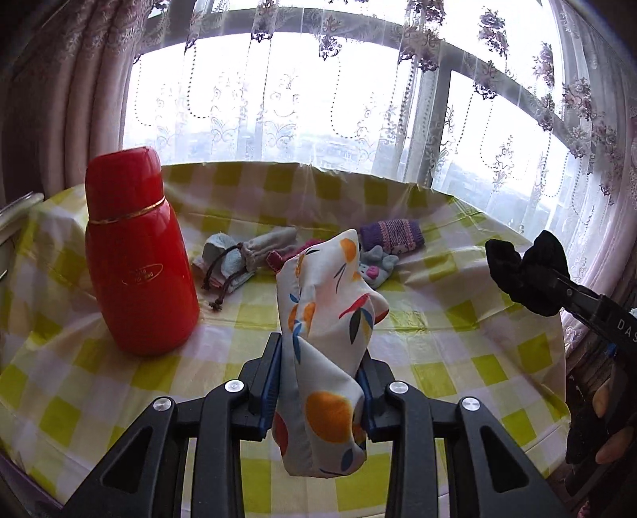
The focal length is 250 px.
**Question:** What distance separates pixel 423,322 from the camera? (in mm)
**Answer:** 355 millimeters

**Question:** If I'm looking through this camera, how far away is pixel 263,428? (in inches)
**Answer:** 2.4 inches

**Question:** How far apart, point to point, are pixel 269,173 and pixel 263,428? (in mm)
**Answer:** 498 millimeters

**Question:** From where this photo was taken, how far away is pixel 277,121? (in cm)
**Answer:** 50.1 centimeters

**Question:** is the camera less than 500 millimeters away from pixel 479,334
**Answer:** yes

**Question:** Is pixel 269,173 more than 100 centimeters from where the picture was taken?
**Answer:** no

